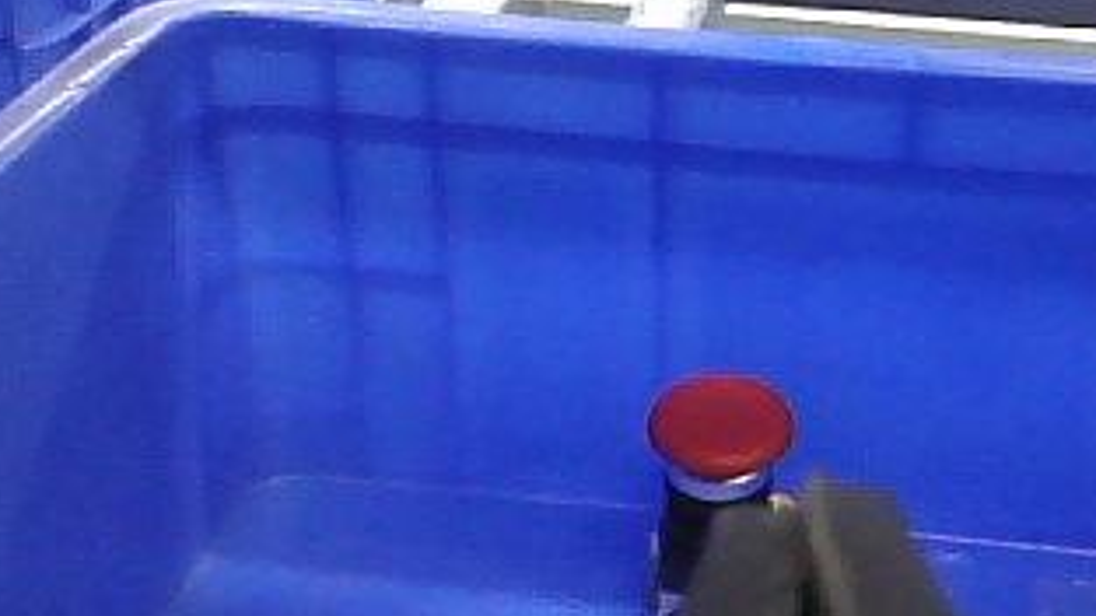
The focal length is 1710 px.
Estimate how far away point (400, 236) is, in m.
0.487
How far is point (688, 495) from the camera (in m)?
0.438
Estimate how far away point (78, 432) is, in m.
0.422
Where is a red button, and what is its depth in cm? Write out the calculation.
Location: (719, 425)
Edge pixels: (649, 428), (793, 428)
Size in the image = 793 - 649 = 144 px
Actual size ≈ 3.7 cm
Depth = focal length · actual size / size in the image = 1710 · 3.7 / 144 = 43.9 cm
